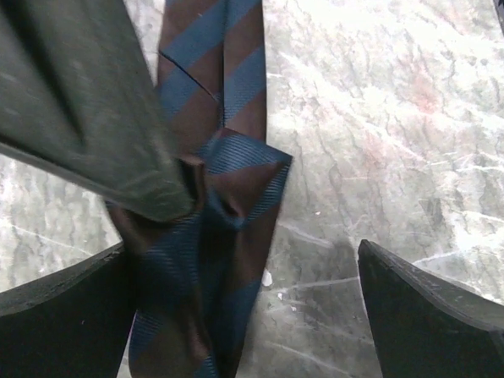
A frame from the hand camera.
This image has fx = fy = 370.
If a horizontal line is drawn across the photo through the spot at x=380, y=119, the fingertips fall below it.
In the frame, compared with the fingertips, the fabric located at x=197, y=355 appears lower.
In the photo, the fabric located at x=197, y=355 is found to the left of the gripper.
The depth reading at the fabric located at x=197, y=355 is 5.2 inches.
